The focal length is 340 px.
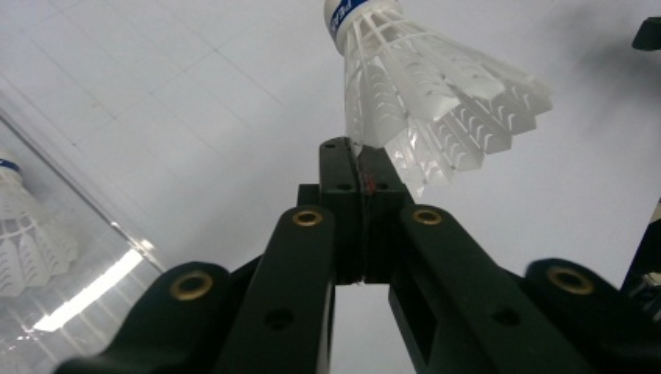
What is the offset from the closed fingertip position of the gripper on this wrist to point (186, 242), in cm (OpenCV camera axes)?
(-9.3, 3.8, 9.9)

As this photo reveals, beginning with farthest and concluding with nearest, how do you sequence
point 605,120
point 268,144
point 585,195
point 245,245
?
point 605,120, point 585,195, point 268,144, point 245,245

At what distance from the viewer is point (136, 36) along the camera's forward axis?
0.844 ft

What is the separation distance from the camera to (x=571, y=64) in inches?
12.44

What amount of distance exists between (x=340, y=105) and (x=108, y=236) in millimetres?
179

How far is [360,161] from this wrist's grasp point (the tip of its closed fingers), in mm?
7

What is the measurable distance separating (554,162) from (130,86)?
329 mm

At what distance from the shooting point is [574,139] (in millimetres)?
283

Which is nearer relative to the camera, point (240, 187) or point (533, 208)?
point (240, 187)

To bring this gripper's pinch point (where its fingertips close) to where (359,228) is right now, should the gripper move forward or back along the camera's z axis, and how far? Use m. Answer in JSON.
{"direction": "back", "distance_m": 0.019}

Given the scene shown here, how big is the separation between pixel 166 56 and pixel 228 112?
2.69 inches

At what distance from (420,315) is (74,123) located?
0.25 m

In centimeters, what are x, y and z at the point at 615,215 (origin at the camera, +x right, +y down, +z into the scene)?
(22.0, 2.2, 26.0)

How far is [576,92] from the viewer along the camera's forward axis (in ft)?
0.99

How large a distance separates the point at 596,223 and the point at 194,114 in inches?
12.20

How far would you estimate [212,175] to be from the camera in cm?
22.5

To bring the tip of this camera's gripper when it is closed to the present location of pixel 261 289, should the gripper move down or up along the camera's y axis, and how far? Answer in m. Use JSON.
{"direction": "down", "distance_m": 0.023}

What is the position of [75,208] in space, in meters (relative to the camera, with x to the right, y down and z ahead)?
(-0.155, 0.012, 0.203)

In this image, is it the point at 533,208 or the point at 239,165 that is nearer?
the point at 239,165

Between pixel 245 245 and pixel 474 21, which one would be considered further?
pixel 474 21

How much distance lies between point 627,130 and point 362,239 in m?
0.33

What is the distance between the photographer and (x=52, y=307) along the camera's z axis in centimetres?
18.3

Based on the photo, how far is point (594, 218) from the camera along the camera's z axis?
25.7 centimetres

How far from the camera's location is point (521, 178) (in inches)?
10.27

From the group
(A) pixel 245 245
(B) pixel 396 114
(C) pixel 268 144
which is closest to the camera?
(B) pixel 396 114

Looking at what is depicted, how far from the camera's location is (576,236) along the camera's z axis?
9.79 inches

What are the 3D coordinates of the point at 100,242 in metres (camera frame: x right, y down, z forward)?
(-0.136, 0.032, 0.199)
